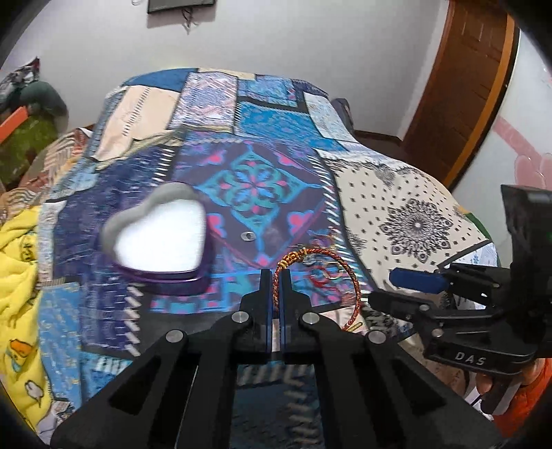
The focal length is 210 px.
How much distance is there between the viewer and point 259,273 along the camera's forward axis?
0.173m

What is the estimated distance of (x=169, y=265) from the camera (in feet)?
0.450

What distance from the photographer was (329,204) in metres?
0.239

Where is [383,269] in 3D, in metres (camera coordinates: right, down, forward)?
(0.114, 0.050, 0.203)

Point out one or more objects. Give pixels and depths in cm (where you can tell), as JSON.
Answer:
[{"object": "yellow blanket", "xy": [17, 256]}, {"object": "wooden door", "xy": [459, 93]}, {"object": "single ring", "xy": [247, 236]}, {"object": "purple heart-shaped tin", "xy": [162, 235], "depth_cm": 15.1}]

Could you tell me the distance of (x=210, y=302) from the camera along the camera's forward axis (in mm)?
146

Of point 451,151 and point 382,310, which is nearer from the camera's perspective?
point 382,310

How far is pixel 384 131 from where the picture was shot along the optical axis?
1.782 m

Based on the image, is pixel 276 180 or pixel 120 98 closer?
pixel 276 180

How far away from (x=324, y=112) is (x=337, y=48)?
3.329 feet

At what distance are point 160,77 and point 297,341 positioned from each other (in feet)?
2.416

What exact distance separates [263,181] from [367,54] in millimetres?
1673

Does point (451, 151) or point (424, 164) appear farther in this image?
point (424, 164)

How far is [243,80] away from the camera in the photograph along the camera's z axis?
22.88 inches

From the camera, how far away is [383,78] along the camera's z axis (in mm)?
1299

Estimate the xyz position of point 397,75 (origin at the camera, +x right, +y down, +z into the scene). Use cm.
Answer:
(104.4, -127.5, 128.1)

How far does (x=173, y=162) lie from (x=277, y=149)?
13.9 centimetres

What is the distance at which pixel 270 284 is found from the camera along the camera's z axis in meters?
0.100
